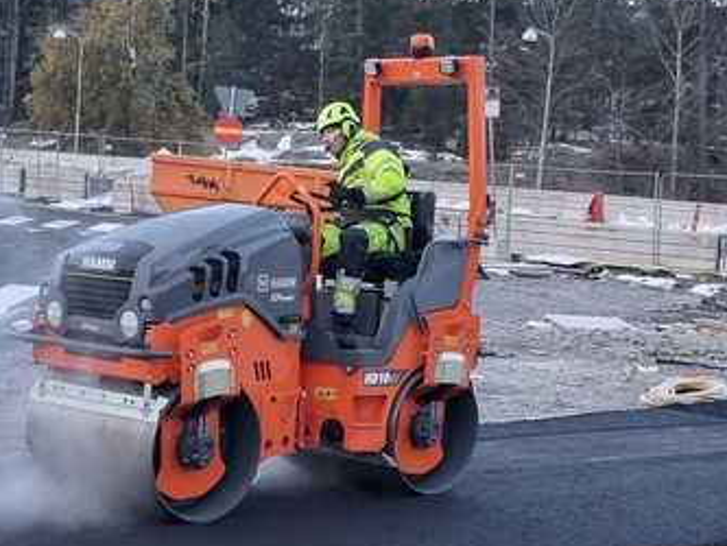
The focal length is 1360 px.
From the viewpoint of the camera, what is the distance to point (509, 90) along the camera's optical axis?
55.0 meters

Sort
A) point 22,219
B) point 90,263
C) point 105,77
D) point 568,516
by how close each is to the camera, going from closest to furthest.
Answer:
point 90,263, point 568,516, point 22,219, point 105,77

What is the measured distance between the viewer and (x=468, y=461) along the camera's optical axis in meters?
7.69

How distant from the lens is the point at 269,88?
66.5 metres

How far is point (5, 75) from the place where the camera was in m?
73.5

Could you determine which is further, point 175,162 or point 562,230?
point 562,230

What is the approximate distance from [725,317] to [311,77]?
4772 cm

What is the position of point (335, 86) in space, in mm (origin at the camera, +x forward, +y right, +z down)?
(62830, -1322, -8603)

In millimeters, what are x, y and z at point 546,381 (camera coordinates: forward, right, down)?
(13431, 1788, 1056)

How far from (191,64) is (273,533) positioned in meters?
57.2

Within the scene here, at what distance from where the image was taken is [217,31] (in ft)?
209

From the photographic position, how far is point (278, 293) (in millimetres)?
6476

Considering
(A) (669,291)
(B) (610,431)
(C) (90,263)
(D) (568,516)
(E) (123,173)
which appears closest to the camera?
(C) (90,263)

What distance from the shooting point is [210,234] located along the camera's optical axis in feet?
20.4

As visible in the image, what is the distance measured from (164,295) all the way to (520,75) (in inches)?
1988

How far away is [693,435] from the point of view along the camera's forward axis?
34.0ft

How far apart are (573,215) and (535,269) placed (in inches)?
341

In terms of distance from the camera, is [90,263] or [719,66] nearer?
[90,263]

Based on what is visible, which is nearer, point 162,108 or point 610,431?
point 610,431

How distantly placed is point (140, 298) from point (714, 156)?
50.0 meters

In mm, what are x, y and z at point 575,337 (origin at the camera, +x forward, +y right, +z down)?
(16802, 2581, 787)

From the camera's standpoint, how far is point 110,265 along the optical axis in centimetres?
608

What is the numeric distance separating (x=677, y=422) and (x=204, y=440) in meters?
5.76
